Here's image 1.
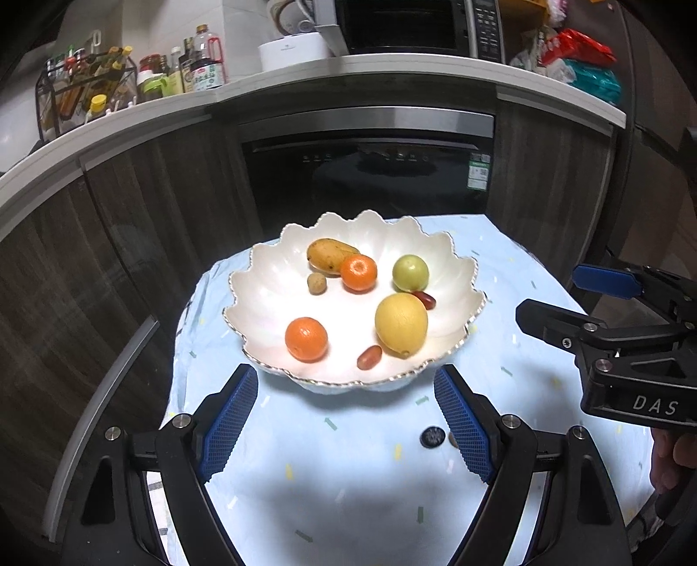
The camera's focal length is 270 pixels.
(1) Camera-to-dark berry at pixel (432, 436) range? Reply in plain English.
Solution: The camera is 7.8 inches from the dark berry at pixel (432, 436).
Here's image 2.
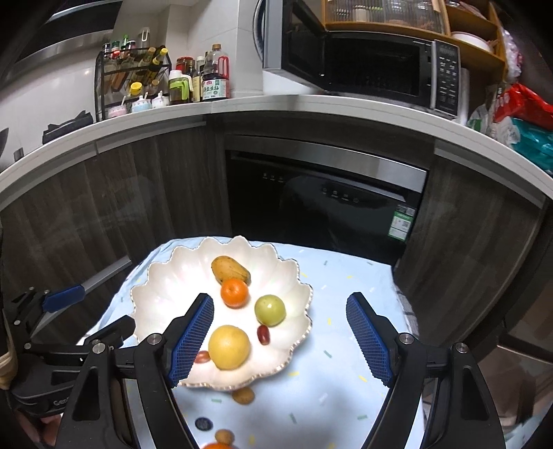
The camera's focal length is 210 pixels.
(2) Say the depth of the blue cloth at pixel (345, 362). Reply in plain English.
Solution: 10.3 inches from the camera.
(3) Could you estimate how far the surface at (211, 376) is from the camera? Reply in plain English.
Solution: 9.0 inches, roughly.
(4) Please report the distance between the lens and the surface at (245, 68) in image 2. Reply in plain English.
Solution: It's about 24.5 inches away.
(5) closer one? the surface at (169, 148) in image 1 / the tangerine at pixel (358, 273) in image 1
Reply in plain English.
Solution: The tangerine at pixel (358, 273) in image 1, I think.
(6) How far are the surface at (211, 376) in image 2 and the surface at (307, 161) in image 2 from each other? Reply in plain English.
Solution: roughly 19.0 inches
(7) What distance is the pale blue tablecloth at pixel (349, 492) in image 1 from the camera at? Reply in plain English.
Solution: 6.9 inches.
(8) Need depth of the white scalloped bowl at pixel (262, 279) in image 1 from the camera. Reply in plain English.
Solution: I'd say 12.9 inches.
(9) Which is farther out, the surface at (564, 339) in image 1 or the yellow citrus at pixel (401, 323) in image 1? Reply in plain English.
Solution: I'd go with the yellow citrus at pixel (401, 323) in image 1.
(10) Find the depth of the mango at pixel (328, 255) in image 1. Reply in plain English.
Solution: Estimated at 13.9 inches.
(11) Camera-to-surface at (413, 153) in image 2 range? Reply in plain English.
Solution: Around 13.4 inches.
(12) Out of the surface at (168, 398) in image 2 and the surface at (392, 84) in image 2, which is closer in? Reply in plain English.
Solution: That would be the surface at (168, 398) in image 2.
